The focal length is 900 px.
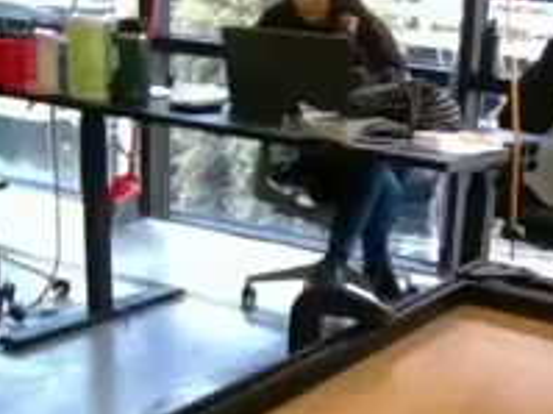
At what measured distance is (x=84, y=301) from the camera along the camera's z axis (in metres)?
3.424

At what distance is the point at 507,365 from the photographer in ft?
2.227

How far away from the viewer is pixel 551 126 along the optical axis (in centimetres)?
288.4

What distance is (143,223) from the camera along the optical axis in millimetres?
4211

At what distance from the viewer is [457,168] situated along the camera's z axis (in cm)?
204.0

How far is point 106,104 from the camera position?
8.722 feet

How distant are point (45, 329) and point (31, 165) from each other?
1.290m

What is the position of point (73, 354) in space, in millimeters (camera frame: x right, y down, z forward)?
(-611, 465, 2972)

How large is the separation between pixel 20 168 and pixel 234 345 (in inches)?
64.48

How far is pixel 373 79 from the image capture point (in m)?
2.456

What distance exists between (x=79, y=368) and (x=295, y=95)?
108.2 centimetres

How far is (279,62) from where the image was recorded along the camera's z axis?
248.4cm

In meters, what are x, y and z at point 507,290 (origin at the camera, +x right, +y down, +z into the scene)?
(0.213, 0.076, 0.817)

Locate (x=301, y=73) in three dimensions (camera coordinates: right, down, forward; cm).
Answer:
(7.7, -34.2, 245.1)

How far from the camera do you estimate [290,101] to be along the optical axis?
248.0cm
